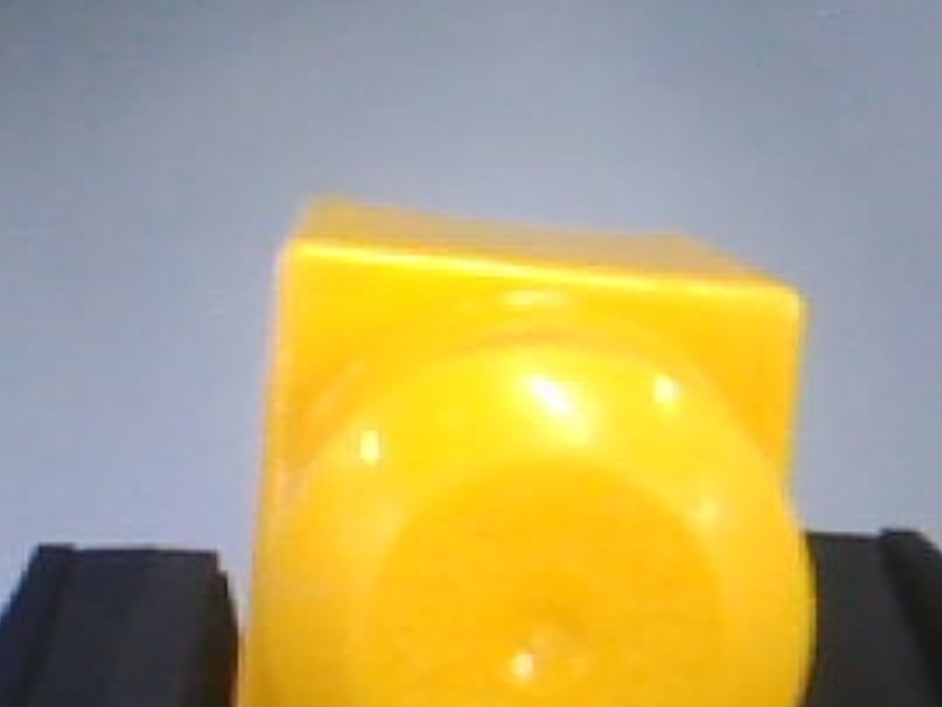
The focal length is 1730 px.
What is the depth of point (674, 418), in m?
0.094
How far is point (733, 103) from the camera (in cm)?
134.7
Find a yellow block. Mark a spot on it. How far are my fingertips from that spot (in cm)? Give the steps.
Where the fingertips would meet: at (480, 638), depth ≈ 12.0 cm
Yellow block: at (527, 663), depth ≈ 9.1 cm
Ahead = object depth − fingertip depth = 9.1 − 12.0 = -2.9 cm
Right of the fingertips ≈ 0.2 cm
Down from the fingertips ≈ -0.6 cm
Straight-line distance = √(ahead² + right² + down²) = √((-2.9)² + 0.2² + (-0.6)²) = 3.0 cm
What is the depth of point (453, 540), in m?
0.091
